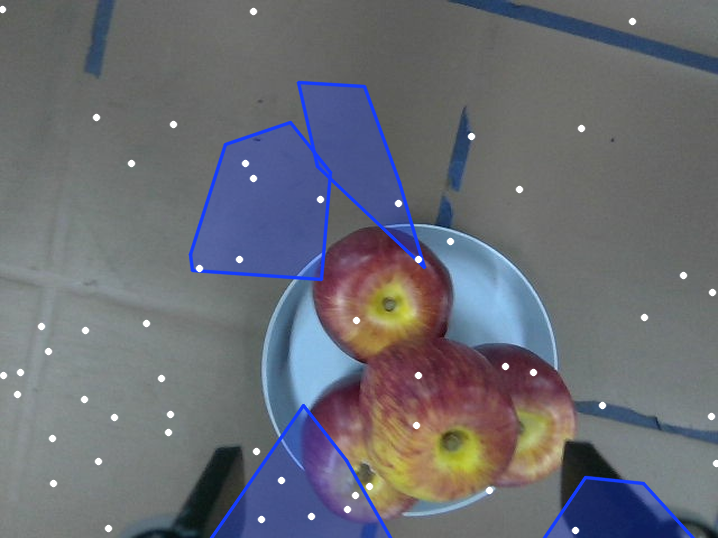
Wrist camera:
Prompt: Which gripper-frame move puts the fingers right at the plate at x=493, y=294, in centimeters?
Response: Looks like 7.3cm right, 2.3cm up and 18.4cm forward.

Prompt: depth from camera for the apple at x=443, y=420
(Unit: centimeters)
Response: Around 22.8cm.

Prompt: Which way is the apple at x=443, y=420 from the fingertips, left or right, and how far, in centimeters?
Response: I'd say 2.4cm right.

